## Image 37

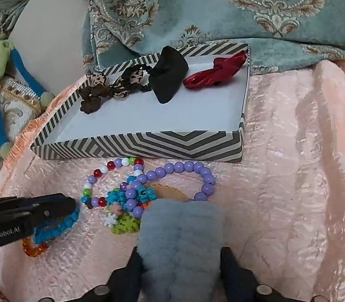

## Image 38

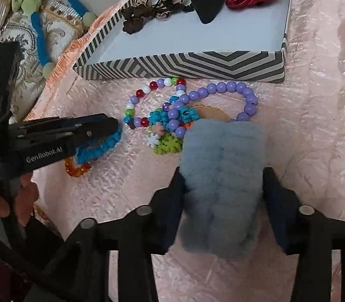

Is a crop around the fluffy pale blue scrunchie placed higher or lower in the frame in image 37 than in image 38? lower
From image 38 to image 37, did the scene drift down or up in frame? down
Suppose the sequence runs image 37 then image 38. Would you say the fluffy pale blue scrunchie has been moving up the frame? yes
